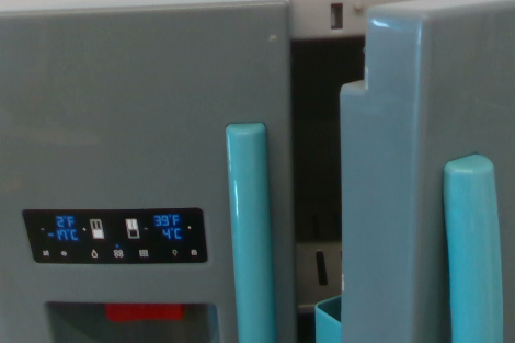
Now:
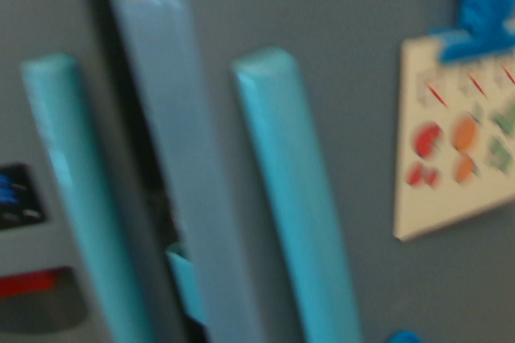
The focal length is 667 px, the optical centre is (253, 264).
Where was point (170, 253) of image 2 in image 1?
[317, 309]
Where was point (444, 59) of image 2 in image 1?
out of view
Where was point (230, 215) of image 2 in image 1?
[410, 289]
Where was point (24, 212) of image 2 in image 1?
[191, 251]
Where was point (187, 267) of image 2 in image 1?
[334, 325]
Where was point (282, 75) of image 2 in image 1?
[486, 180]
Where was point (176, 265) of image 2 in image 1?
[320, 321]
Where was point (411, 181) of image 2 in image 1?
out of view
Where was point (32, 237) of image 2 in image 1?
[188, 273]
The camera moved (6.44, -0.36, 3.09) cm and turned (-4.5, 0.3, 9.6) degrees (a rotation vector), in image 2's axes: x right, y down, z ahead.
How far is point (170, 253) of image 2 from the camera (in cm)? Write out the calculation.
Match in image 1: (317, 309)
Lens distortion: small
Corrected for the turn = (317, 309) rotated by (4.5, -0.3, -9.6) degrees = (316, 246)
Parallax in x = 316 - 170 = 146 px
Pixels from centre = 316 - 253 = 63 px
Depth = (focal length * move right - pixels from centre * move ahead) / parallax = (667 * 6.44 - 63 * 3.09) / 146 = (4295.48 - 194.67) / 146 = 4100.81 / 146 = 28.1 cm
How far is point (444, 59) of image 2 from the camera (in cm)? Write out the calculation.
Match in image 1: out of view, so can't triangulate
Depth ≈ 25.6 cm
